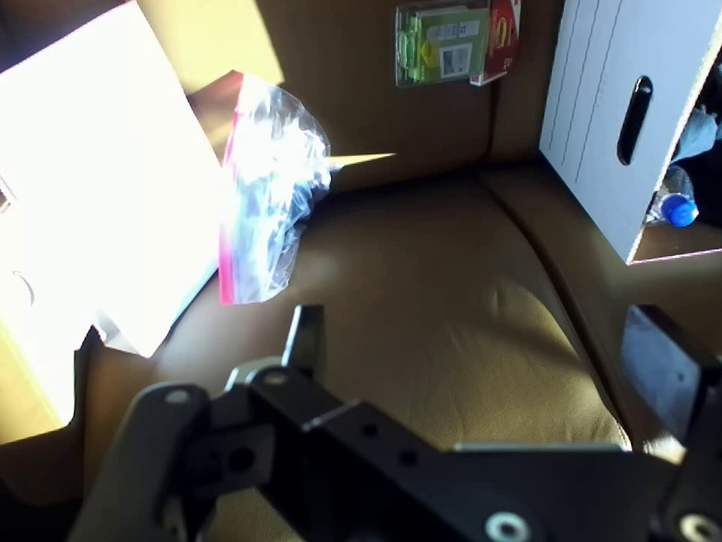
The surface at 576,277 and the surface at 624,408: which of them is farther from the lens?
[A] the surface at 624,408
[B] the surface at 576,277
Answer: B
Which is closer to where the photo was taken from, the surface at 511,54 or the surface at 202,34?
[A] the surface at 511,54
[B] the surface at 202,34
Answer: B
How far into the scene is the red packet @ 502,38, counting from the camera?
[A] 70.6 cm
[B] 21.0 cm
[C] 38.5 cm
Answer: A
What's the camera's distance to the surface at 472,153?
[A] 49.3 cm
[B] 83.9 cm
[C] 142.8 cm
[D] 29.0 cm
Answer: B
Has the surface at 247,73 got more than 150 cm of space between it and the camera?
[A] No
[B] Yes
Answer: A
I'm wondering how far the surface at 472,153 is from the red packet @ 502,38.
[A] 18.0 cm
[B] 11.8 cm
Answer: A
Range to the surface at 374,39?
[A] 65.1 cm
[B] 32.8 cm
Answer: A
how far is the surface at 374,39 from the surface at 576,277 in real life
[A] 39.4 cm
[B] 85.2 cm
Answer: A
